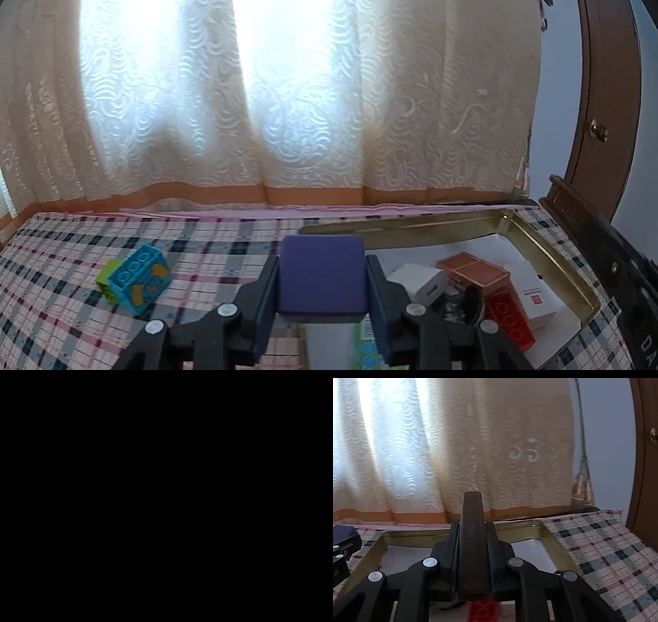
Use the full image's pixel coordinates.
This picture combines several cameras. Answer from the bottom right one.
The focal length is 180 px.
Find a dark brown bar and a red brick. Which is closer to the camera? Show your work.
Dark brown bar: at (471, 543), depth ≈ 9.4 cm
Red brick: at (483, 614), depth ≈ 15.2 cm
Comparison: 9.4 < 15.2
Answer: dark brown bar
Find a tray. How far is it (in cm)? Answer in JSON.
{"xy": [553, 540], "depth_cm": 24.1}
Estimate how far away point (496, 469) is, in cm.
37.9
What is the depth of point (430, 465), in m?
0.380
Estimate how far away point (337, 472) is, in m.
0.426
